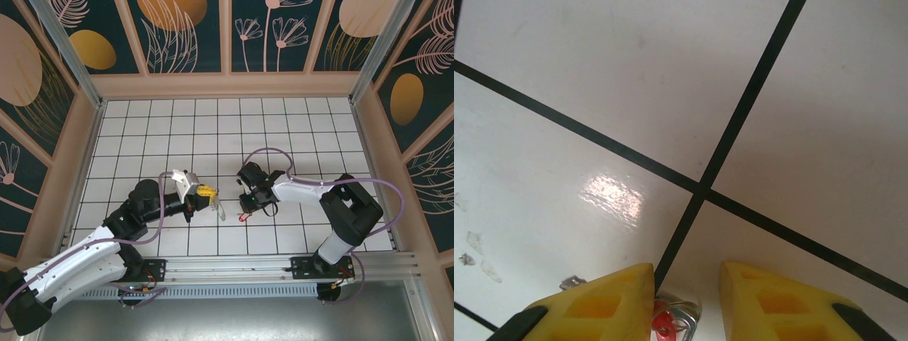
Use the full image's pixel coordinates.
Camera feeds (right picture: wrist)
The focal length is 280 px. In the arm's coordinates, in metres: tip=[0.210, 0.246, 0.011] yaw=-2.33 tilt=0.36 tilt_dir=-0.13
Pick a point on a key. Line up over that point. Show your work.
Key: pixel (675, 322)
Spot straight below the gripper: (688, 273)
Offset right in the image ≈ -0.005 m
Offset up in the image ≈ -0.020 m
Image right, in the arm's axes = (cos(yaw), sin(yaw)) = (cos(-2.33), sin(-2.33)) = (-0.688, -0.725)
Image up, in the arm's axes = (-sin(yaw), cos(yaw)) = (0.725, -0.688)
Move = offset right * image right + offset up * image up = -0.005 * (-0.688, -0.725) + (-0.020) * (0.725, -0.688) = (-0.011, 0.017) m
Goal = tip + move = (0.210, 0.246) + (-0.011, 0.017) = (0.199, 0.263) m
Distance to move = sqrt((-0.011)^2 + 0.017^2) = 0.02025 m
Already lined up (within 0.02 m)? 0.02025 >= 0.02, so no
